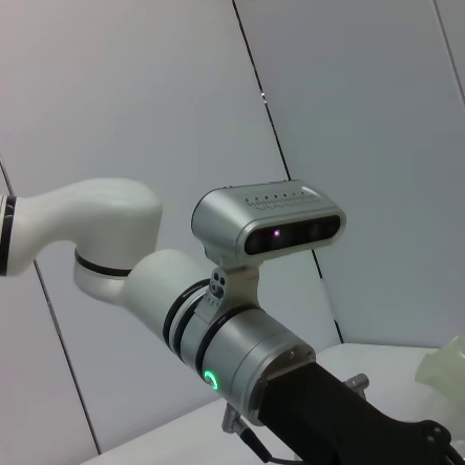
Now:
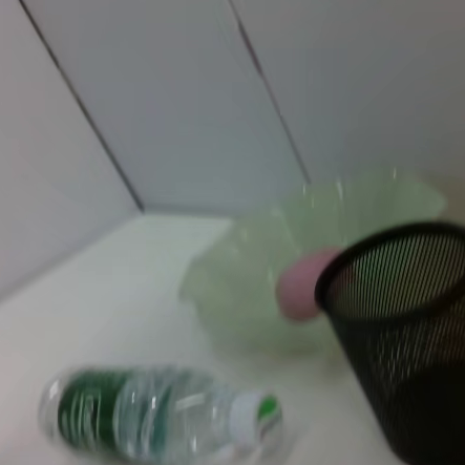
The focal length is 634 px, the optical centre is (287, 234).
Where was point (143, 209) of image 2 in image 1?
[343, 342]
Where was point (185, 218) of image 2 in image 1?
[388, 347]
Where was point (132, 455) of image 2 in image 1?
out of view
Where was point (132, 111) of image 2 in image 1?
[359, 246]
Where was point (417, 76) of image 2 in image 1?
out of view
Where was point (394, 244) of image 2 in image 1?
out of view
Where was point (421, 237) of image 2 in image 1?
out of view
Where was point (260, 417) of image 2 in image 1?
out of view
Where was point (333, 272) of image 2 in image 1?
out of view
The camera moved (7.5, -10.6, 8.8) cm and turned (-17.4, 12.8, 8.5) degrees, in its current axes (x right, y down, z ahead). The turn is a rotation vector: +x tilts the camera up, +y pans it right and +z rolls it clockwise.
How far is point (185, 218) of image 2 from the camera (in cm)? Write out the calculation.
In image 1: (388, 347)
Lens distortion: small
Without the rotation = (388, 347) rotated by (17.4, -12.8, -8.5) degrees = (246, 147)
Shift in y = 147 - 218 = -71 px
Pixels from centre = 147 - 234 = -87 px
Depth = (focal length × move down - pixels from centre × move ahead) / shift = (634 × (-10.6) - (-87) × 8.8) / (-71) = (-6720.4 - (-765.6)) / (-71) = -5954.8 / (-71) = 83.9 cm
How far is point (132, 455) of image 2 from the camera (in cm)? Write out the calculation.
In image 1: out of view, so can't triangulate
Estimated depth ≈ 39.0 cm
